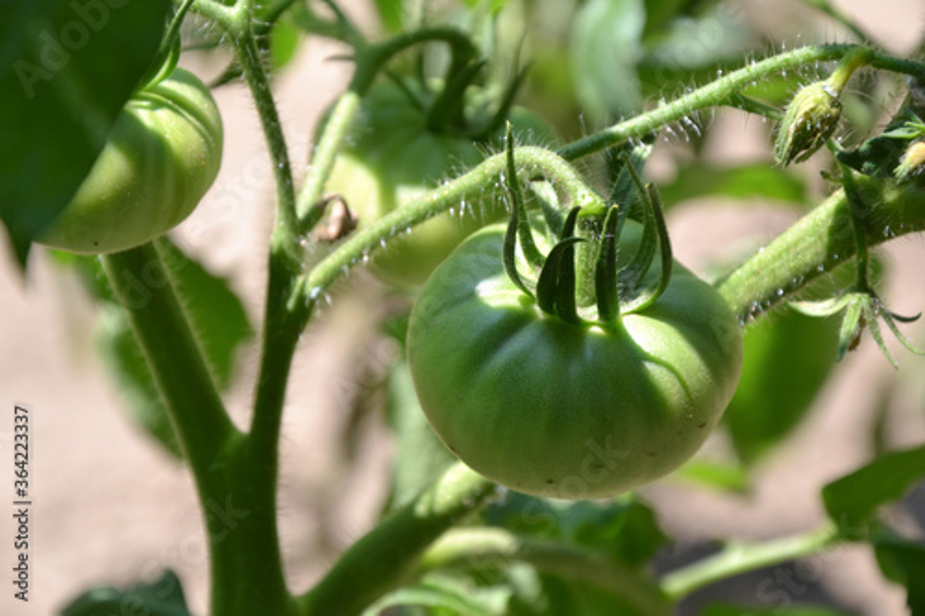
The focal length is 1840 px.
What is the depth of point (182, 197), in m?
0.399
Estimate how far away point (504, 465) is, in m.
0.380
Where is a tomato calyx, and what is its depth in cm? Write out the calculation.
Pixel: (589, 256)
Edges: (504, 246), (672, 263)
Size in the image = √((672 − 504)² + (263 − 246)²) = 169 px
True size ≈ 3.5 cm
Depth = focal length × true size ÷ size in the image = 1840 × 3.5 ÷ 169 = 38.1 cm
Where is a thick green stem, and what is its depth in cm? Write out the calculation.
Pixel: (444, 204)
Edges: (304, 285), (567, 163)
Size in the image = √((567 − 304)² + (285 − 163)²) = 290 px
True size ≈ 6.4 cm
Depth = focal length × true size ÷ size in the image = 1840 × 6.4 ÷ 290 = 40.6 cm
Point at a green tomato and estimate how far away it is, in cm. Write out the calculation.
Pixel: (567, 378)
Edges: (407, 352), (729, 396)
Size in the image = √((729 − 407)² + (396 − 352)²) = 325 px
True size ≈ 6.7 cm
Depth = focal length × true size ÷ size in the image = 1840 × 6.7 ÷ 325 = 37.9 cm
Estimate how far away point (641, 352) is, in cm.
37.9
